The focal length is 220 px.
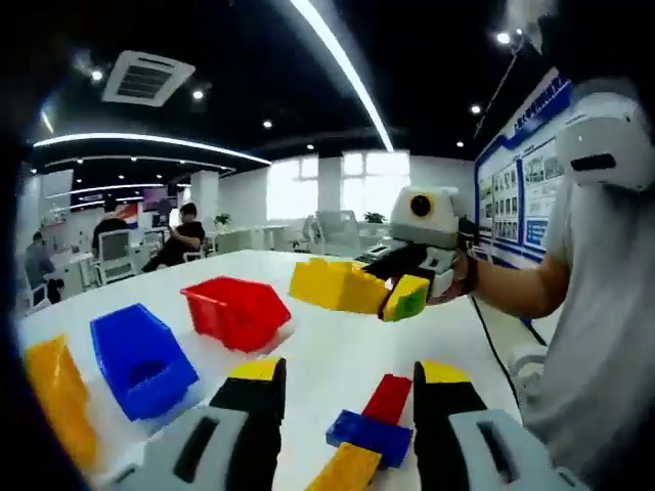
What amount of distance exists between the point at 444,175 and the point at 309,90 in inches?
138.64

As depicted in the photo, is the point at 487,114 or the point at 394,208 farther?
the point at 487,114

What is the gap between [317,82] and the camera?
6.890 ft

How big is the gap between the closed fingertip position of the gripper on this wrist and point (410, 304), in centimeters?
5.7

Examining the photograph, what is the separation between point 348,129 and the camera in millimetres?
3760

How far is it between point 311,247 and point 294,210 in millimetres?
1424

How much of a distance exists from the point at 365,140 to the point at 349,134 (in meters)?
0.654

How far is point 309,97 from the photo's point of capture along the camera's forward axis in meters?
2.488

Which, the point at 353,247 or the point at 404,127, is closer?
the point at 353,247

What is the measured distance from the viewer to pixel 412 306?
144mm

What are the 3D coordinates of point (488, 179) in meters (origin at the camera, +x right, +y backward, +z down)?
(2.634, -3.040, -1.528)

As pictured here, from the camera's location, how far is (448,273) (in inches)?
7.01

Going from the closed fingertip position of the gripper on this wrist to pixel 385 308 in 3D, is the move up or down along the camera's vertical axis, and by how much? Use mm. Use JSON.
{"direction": "up", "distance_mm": 23}

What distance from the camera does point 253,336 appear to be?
0.949 ft

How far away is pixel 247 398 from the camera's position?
0.067m

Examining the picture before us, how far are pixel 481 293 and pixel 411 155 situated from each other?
515.2 cm

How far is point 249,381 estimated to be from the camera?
0.260ft

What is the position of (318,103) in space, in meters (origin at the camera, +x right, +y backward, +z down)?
(-0.385, -2.706, -2.527)

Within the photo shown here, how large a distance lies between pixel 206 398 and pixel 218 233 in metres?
3.875

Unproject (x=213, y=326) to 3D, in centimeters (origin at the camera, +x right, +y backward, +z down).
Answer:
(-21.0, -29.4, 10.2)

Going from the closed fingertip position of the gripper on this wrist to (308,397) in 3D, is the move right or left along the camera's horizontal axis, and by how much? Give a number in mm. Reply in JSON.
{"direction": "left", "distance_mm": 37}

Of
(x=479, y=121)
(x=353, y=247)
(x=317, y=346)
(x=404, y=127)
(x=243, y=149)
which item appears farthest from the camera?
(x=243, y=149)

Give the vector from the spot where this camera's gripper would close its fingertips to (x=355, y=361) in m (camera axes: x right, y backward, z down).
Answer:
(0.020, -0.160, 0.088)

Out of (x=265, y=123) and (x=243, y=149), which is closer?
(x=265, y=123)

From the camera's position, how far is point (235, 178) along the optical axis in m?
5.362

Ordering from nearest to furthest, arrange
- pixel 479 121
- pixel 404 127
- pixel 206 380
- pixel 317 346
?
1. pixel 206 380
2. pixel 317 346
3. pixel 479 121
4. pixel 404 127

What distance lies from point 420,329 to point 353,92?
10.799 ft
